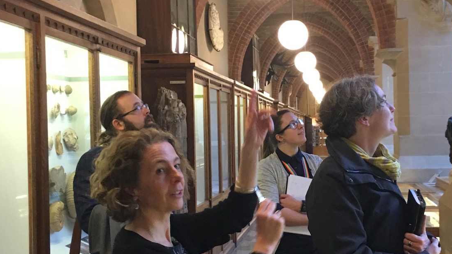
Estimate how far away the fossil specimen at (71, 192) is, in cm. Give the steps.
Edge pixels: (70, 172), (71, 218)
True size ≈ 25.4 cm
Size in pixels = √((71 − 70)² + (218 − 172)²) = 46 px
Focal length ≈ 560 px
Depth = focal length × true size / size in pixels = 560 × 25.4 / 46 = 309.2 cm
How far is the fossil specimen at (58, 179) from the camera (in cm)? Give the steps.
Edge pixels: (57, 166), (58, 192)
True size ≈ 14.2 cm
Size in pixels = √((58 − 57)² + (192 − 166)²) = 26 px
Depth = focal length × true size / size in pixels = 560 × 14.2 / 26 = 305.8 cm
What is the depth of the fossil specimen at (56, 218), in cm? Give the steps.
Edge pixels: (56, 201), (56, 232)
True size ≈ 16.2 cm
Size in pixels = 232 − 201 = 31 px
Depth = focal length × true size / size in pixels = 560 × 16.2 / 31 = 292.6 cm
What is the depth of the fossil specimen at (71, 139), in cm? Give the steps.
Edge pixels: (70, 127), (70, 151)
True size ≈ 13.6 cm
Size in pixels = 151 − 127 = 24 px
Depth = focal length × true size / size in pixels = 560 × 13.6 / 24 = 317.3 cm
